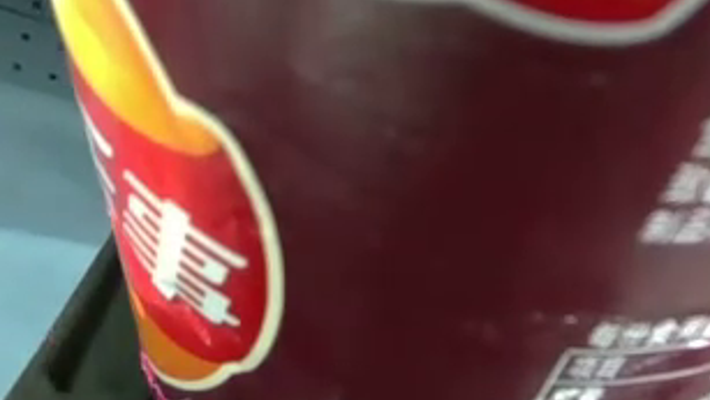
The maroon chip canister at <519, 121> or the spot at <165, 322>, farther from camera?
The spot at <165, 322>

Is the spot at <105, 331> nearer to the camera than the spot at <167, 227>, or the other way round?
The spot at <167, 227>

Can you tell me which is farther away, the spot at <42, 195> or the spot at <169, 93>?
The spot at <42, 195>

Estimate how far from the lens the spot at <311, 384> is. A rough figure will do.
61 mm

Let me know the depth of the spot at <380, 398>. A rough figure will do.
60 mm

How far is the spot at <167, 227> from the maroon chip canister at <519, 121>? A rough figure will do.
28 mm

What's the length of the vector from the spot at <42, 195> to the spot at <105, 331>? A rough figure will do.
355 mm

How far off is the spot at <311, 384> from the spot at <380, 398>? A rough figure will do.
6 mm

